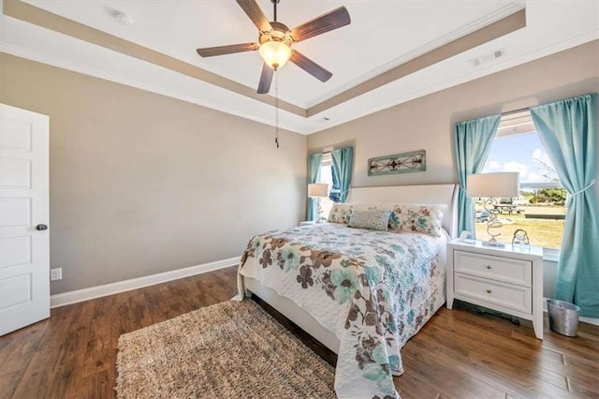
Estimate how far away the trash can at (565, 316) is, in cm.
187.4
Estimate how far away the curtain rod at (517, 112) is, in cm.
242.2
